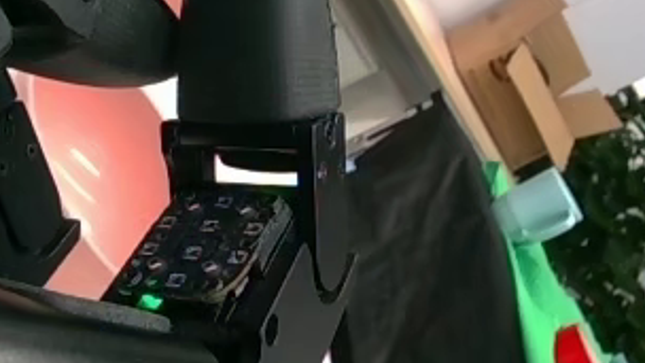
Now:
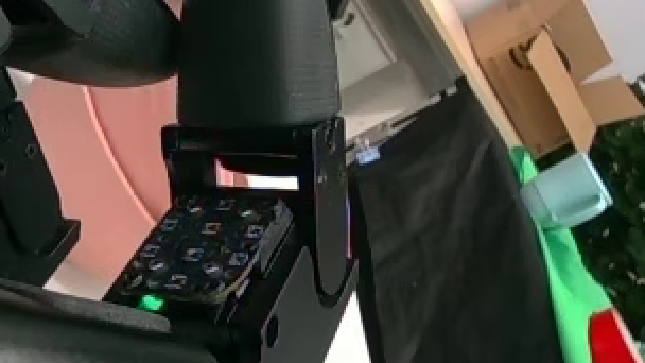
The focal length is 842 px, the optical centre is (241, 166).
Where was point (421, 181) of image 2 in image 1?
[394, 193]
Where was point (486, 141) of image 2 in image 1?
[460, 154]
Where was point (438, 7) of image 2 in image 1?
[419, 18]
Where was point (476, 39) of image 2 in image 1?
[456, 50]
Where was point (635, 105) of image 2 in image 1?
[612, 118]
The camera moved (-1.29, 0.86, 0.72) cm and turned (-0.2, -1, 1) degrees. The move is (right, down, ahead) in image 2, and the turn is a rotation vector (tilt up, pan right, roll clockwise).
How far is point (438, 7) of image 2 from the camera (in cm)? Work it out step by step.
Match in image 1: (419, 18)
Lens distortion: small
Without the rotation = (419, 18) rotated by (0.2, 1, -1) degrees = (432, 11)
Disparity in x = 432 - 438 = -6 px, too small to triangulate
Depth by eye ≈ 175.9 cm
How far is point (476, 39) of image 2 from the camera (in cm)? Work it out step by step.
Match in image 1: (456, 50)
Lens distortion: small
Without the rotation = (456, 50) rotated by (0.2, 1, -1) degrees = (470, 43)
Disparity in x = 470 - 476 = -6 px, too small to triangulate
Depth by eye ≈ 201.7 cm
